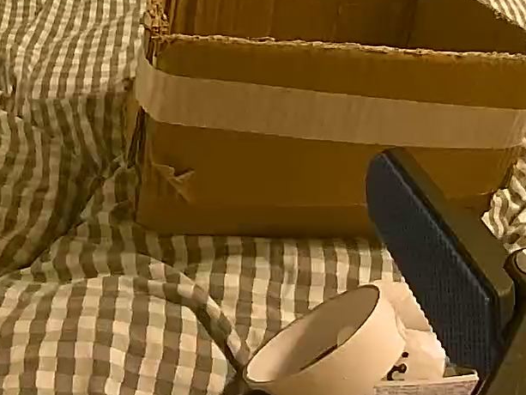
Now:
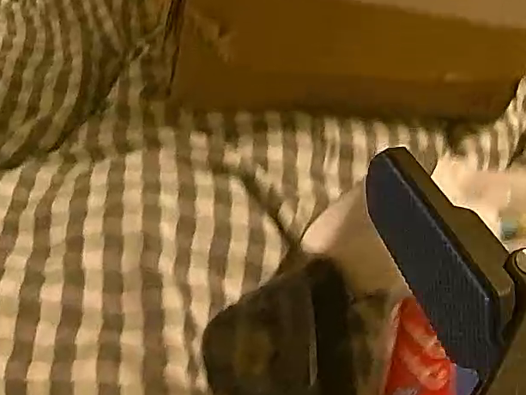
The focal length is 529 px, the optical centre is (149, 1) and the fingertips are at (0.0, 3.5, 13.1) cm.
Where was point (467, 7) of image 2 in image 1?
[433, 135]
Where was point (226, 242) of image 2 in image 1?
[173, 367]
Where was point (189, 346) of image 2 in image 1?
out of view
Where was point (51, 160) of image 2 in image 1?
[22, 277]
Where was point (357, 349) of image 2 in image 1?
out of view
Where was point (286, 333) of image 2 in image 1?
out of view
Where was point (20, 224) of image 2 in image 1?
out of view
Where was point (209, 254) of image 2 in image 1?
[156, 379]
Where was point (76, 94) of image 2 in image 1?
[51, 211]
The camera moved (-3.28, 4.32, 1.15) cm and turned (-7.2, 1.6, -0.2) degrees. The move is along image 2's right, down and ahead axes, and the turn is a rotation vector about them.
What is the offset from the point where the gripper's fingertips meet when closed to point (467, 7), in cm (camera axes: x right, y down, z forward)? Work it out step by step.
Match in image 1: (433, 135)
Lens distortion: too large to triangulate
Depth ~ 29.1 cm
Right of the camera ~ 20.1 cm
Down from the camera ~ 0.4 cm
Offset = (right, down, depth) - fingertips = (20.1, 0.4, 29.1) - (0.0, 3.5, 13.1) = (20.1, -3.1, 16.0) cm
Between the fingers? no
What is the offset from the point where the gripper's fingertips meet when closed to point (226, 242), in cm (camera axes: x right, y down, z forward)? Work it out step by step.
Match in image 1: (173, 367)
Lens distortion: large, but it has little effect on this depth
Corrected for the turn = (173, 367) rotated by (7.2, -1.6, 0.2) degrees = (156, 276)
Shift in x = 156 - 226 = -70 px
Pixels from centre = 156 - 149 = 7 px
Depth = (focal length * move right - pixels from centre * move ahead) / shift = (529 * (-3.28) - 7 * 1.15) / (-70) = (-1735.12 - 8.05) / (-70) = -1743.17 / (-70) = 24.9 cm
Right of the camera ~ 3.9 cm
Down from the camera ~ 12.4 cm
Offset = (right, down, depth) - fingertips = (3.9, 12.4, 24.9) - (0.0, 3.5, 13.1) = (3.9, 8.9, 11.8) cm
Between the fingers? no
